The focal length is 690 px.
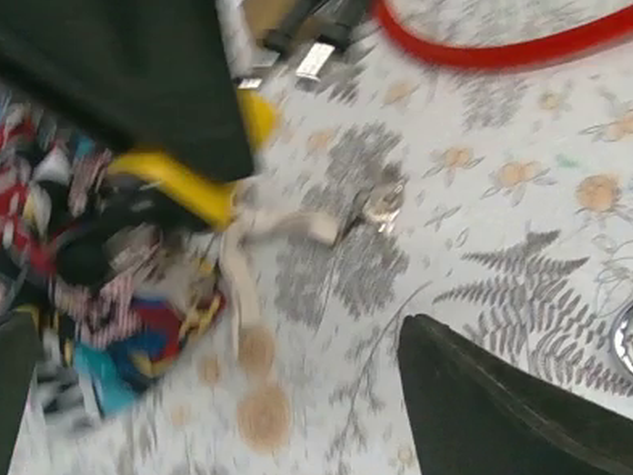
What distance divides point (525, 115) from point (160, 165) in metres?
0.27

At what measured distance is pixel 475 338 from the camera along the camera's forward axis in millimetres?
364

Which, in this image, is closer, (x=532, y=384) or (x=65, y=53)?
(x=532, y=384)

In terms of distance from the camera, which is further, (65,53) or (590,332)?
(590,332)

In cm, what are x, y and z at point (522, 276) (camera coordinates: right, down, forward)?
(10.1, 1.9, 36.1)

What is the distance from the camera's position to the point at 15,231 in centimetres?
49.5

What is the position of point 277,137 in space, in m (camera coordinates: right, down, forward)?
(-0.028, -0.068, 0.474)

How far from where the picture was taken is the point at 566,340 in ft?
1.12

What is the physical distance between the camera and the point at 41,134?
53.6cm

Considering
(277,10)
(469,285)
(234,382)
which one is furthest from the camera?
(277,10)

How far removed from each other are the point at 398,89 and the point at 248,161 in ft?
0.92

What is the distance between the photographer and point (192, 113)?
0.534 feet

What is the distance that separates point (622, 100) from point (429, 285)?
0.13m

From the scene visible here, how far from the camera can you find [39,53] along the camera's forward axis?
14.7 cm

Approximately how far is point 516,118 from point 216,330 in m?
0.22

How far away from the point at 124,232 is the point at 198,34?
0.880ft

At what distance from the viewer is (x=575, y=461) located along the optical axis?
80 mm

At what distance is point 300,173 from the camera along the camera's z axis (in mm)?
455

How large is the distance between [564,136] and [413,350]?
0.26 meters

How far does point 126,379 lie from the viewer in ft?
1.50

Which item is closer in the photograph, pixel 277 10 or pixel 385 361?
pixel 385 361

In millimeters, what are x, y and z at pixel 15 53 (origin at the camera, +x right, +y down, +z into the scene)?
(-66, -40, 144)

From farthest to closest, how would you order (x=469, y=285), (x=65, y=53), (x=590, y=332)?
(x=469, y=285)
(x=590, y=332)
(x=65, y=53)
